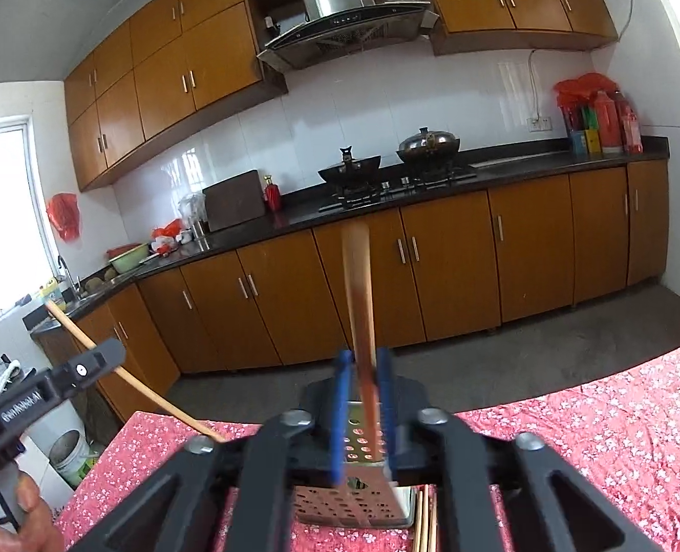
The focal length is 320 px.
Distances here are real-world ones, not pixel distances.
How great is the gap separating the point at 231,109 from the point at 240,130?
0.607 feet

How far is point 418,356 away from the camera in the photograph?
147.7 centimetres

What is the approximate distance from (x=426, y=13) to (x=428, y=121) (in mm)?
653

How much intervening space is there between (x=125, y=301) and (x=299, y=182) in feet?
4.092

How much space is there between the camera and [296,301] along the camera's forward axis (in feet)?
4.820

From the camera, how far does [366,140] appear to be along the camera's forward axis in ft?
5.523

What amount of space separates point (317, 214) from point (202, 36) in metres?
1.233

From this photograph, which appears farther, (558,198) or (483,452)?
(558,198)

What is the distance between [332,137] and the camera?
1.706m

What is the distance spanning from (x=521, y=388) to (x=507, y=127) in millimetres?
1426

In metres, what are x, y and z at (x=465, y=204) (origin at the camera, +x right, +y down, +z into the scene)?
(0.509, -0.296, 1.202)

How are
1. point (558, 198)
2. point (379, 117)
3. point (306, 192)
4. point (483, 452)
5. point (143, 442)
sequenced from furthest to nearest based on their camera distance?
point (306, 192) → point (379, 117) → point (558, 198) → point (143, 442) → point (483, 452)

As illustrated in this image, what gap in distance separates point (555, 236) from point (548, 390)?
68.2 cm

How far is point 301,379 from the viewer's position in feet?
5.174

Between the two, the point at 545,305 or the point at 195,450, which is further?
the point at 545,305

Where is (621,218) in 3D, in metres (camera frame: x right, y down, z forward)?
(1.364, -0.287, 1.067)

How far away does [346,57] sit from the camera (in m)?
1.519

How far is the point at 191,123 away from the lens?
155.1cm

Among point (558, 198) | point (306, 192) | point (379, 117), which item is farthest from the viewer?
point (306, 192)

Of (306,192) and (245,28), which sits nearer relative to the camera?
(245,28)

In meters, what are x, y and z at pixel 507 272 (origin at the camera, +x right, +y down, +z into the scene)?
(0.753, -0.015, 1.285)

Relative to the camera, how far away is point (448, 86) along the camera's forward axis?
58.73 inches

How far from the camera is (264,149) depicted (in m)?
1.787
